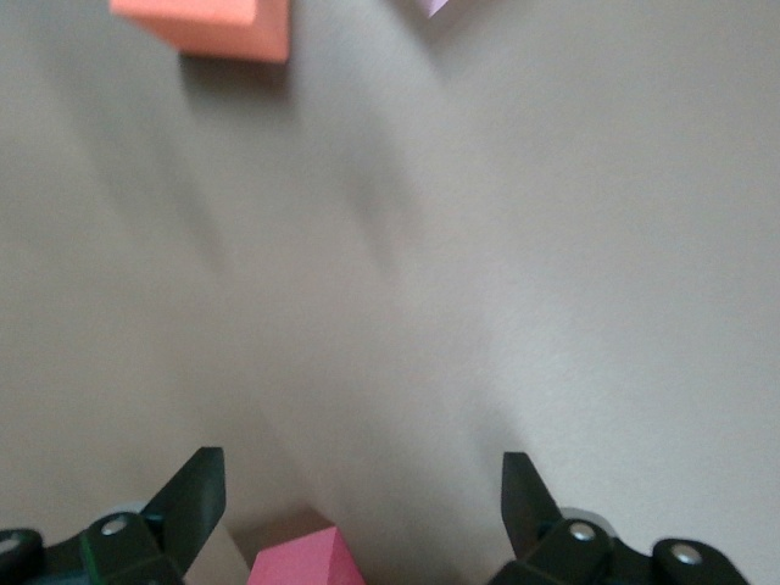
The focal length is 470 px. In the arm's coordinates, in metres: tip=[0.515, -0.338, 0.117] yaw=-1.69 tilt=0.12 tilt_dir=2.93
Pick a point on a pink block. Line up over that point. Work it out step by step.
Pink block: at (315, 560)
Where the gripper would land: (378, 358)
Error right in the image: about -0.042 m
Error up in the image: about -0.125 m
Image right, in the arm's axes = (cos(yaw), sin(yaw)) = (cos(-1.69), sin(-1.69)) = (-0.119, -0.993)
Image up, in the arm's axes = (-sin(yaw), cos(yaw)) = (0.993, -0.119)
Move = error right * image right + error up * image up = -0.042 * (-0.119, -0.993) + (-0.125) * (0.993, -0.119) = (-0.119, 0.057) m
Goal = tip + move = (0.515, -0.338) + (-0.119, 0.057) = (0.396, -0.281) m
Length of the move = sqrt((-0.119)^2 + 0.057^2) = 0.132 m
Lined up to begin with (within 0.02 m)? 0.132 >= 0.02, so no
